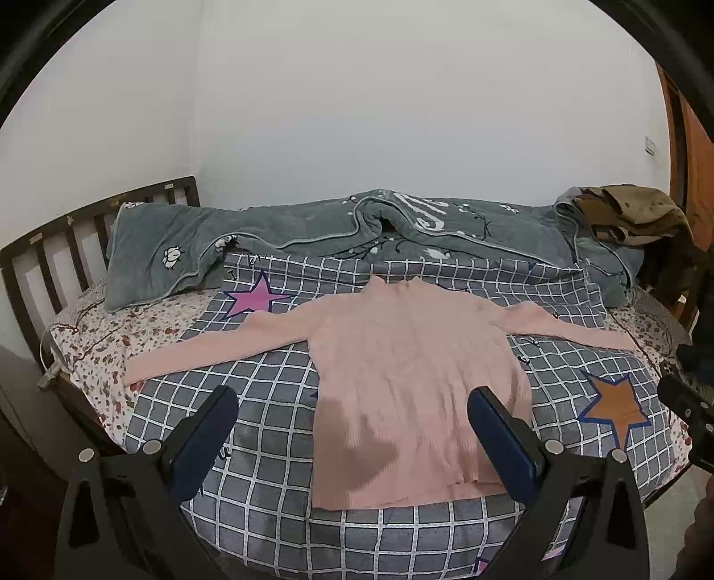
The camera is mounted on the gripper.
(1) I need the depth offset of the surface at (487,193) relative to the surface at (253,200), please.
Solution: -7.0 in
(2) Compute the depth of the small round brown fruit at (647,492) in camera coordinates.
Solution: This photo doesn't show any small round brown fruit.
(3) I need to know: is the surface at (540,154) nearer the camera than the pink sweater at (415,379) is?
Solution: no
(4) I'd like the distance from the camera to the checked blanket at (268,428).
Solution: 13.2 in
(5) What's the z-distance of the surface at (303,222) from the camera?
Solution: 29.4 in
